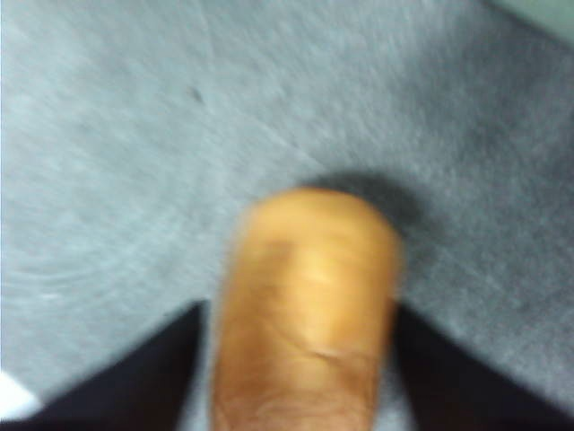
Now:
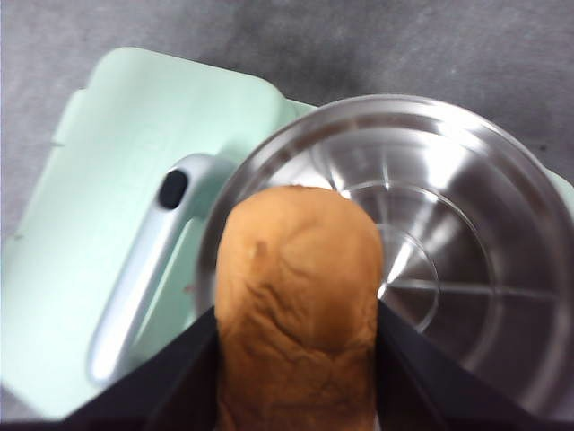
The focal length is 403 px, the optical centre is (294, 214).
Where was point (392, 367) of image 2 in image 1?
on the gripper
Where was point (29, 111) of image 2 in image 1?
out of view
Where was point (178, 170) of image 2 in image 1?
out of view
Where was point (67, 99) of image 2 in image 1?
out of view
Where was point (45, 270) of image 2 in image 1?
out of view
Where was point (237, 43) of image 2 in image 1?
out of view
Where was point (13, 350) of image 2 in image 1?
out of view
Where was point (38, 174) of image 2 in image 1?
out of view
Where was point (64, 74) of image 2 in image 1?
out of view
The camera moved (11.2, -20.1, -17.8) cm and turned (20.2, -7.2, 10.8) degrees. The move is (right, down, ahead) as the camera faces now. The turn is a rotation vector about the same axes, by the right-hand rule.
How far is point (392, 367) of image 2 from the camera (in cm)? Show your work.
In image 1: it moves with the camera, so can't triangulate
Depth ≈ 9.0 cm
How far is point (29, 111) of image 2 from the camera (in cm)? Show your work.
In image 1: out of view, so can't triangulate
Depth ≈ 44.1 cm
